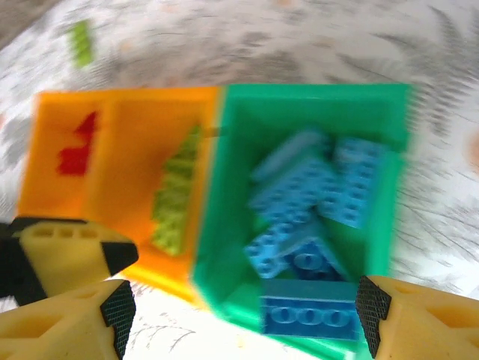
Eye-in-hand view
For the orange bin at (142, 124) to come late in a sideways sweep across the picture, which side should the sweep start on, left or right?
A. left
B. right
B.
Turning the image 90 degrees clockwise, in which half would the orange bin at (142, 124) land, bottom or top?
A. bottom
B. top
B.
